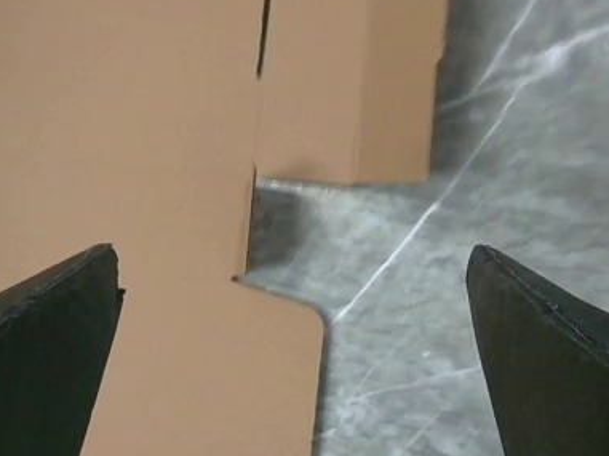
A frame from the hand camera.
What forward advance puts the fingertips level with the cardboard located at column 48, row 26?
Approximately 26 cm.
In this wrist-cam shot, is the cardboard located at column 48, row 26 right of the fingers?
No.
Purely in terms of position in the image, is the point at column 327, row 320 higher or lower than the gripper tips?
Lower.
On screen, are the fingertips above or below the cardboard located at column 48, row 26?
Below.
